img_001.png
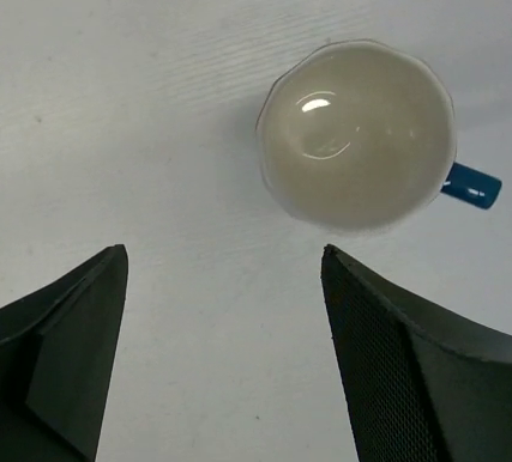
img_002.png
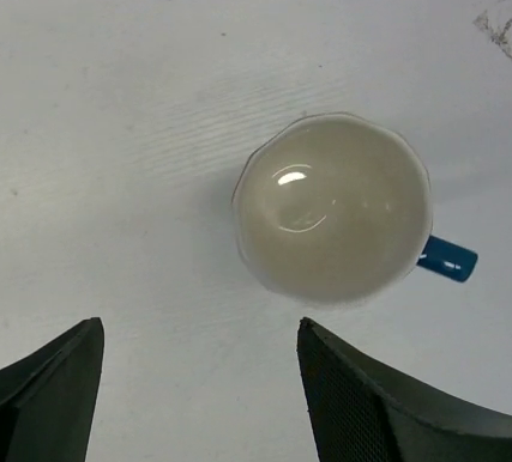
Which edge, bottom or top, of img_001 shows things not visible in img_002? Bottom.
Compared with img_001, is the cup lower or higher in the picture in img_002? Lower.
